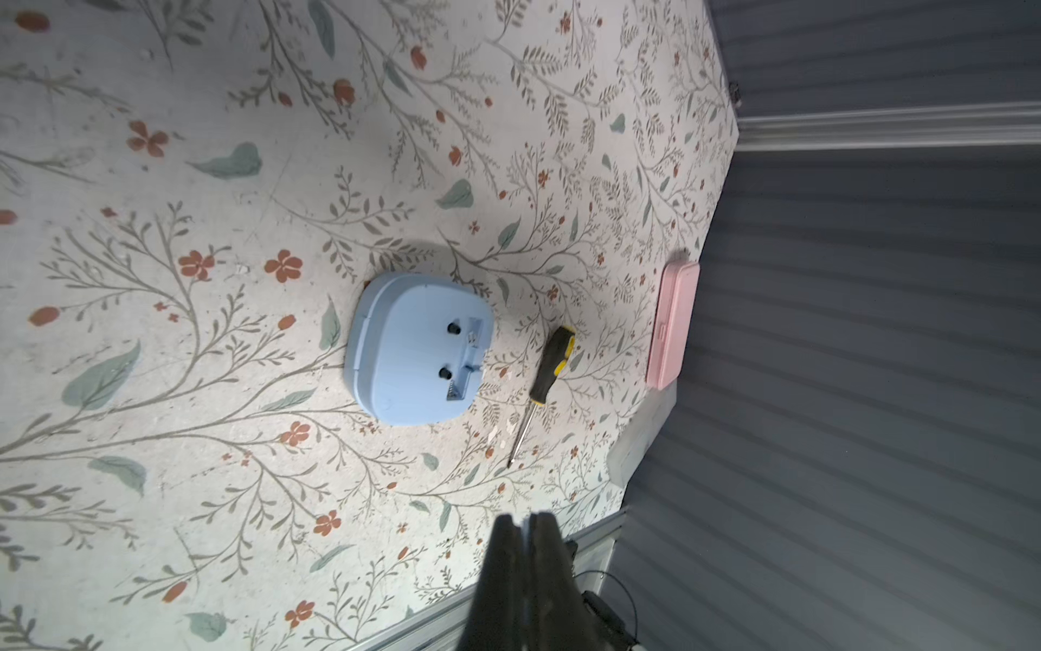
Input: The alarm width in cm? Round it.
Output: about 9 centimeters
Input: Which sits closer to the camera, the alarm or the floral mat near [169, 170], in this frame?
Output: the floral mat
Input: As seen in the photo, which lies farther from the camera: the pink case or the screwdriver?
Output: the pink case
